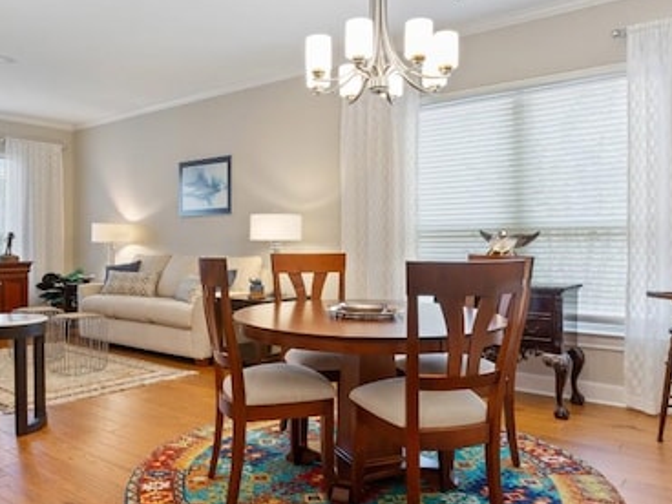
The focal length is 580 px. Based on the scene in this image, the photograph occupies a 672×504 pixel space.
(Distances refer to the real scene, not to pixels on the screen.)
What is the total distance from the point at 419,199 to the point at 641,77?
1.65m

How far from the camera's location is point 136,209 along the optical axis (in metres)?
6.82

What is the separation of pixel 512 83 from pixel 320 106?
168cm

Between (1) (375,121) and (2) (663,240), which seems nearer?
(2) (663,240)

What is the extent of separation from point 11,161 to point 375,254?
472cm

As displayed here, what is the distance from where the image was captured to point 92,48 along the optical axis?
4603 millimetres

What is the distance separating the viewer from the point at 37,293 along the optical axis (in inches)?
267

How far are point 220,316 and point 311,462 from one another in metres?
0.87

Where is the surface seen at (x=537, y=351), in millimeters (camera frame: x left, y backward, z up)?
(-1226, -3691, -611)

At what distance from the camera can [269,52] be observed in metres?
4.85

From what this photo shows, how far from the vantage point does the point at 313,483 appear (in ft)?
8.17

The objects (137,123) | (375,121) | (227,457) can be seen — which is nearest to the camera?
(227,457)

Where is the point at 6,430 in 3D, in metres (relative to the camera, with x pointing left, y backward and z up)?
(1.83, -3.09, -0.99)

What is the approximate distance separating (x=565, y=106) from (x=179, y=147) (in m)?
3.99

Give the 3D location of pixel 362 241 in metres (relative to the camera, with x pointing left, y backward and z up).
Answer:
(-0.20, -4.77, 0.08)

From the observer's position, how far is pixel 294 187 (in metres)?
5.40

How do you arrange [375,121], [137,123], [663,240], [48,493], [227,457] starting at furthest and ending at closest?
1. [137,123]
2. [375,121]
3. [663,240]
4. [227,457]
5. [48,493]

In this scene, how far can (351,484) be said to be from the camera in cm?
229

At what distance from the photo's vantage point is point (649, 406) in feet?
12.0

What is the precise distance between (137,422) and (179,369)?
1442 mm

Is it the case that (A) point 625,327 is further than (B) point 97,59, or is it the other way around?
(B) point 97,59

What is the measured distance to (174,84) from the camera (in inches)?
227
